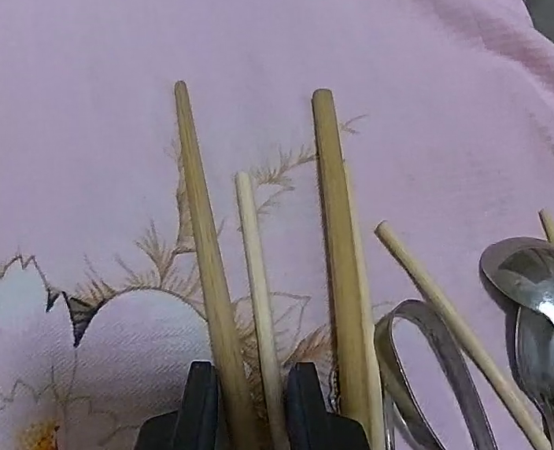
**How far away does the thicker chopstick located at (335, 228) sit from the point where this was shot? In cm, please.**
15.2 centimetres.

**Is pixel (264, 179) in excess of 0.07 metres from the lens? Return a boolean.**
True

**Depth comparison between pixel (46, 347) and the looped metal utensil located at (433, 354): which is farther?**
The looped metal utensil located at (433, 354).

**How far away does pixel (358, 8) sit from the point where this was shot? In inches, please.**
8.6 inches.

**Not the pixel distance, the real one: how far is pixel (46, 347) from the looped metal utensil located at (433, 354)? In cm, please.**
11.1 centimetres.

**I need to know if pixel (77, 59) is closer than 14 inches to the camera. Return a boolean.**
True

